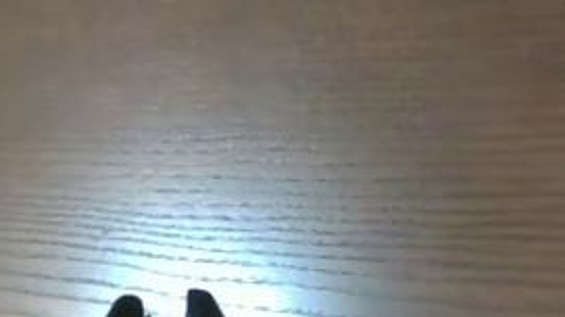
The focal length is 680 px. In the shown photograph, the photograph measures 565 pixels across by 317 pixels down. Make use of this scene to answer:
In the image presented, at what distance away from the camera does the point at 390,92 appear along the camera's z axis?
0.261 meters

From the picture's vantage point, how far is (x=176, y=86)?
270 mm

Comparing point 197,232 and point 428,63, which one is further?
point 197,232

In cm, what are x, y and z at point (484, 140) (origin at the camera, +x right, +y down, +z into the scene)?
(7.1, -0.7, 26.1)

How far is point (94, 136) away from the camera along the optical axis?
0.909ft

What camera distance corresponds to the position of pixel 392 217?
27.0 cm

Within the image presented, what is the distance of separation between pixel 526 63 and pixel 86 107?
0.167 m

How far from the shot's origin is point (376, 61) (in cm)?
26.0

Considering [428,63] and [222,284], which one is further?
[222,284]

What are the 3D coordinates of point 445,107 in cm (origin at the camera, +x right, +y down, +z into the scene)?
(5.7, -1.9, 26.0)

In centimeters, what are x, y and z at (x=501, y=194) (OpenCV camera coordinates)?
(7.6, 1.2, 26.4)

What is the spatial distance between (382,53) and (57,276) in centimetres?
16.6

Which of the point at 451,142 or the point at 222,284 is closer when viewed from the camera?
the point at 451,142

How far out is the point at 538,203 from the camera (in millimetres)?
263

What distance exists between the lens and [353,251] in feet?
0.899

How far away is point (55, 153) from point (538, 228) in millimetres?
189

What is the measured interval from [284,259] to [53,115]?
0.113 m

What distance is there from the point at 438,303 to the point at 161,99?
13.1cm

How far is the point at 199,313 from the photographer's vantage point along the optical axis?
0.086 meters

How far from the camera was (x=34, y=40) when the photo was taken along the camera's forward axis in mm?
272

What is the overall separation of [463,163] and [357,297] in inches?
2.56
